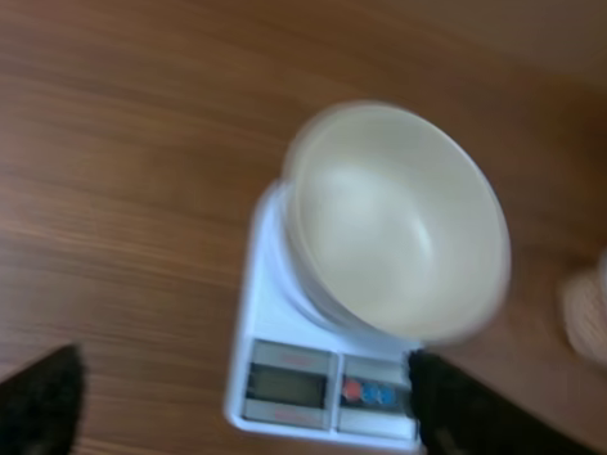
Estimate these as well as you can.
Determine the left-right offset of the display @ (278, 384) from the fingertips. [centimeters] -> right: 1.7 centimeters
Determine the left-right offset of the small white square digital scale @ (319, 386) from the fingertips. [centimeters] -> right: 4.8 centimeters
How far to go forward till I'm level with the display @ (278, 384), in centimeters? -> approx. 14.8 centimeters
Say whether I should move up or down, in my camera's view, to point at the display @ (278, 384). -> down
In the wrist cam, what up/down offset separates the end effector's pointing axis from the small white square digital scale, in centimeters? -> down: 17.0 centimeters
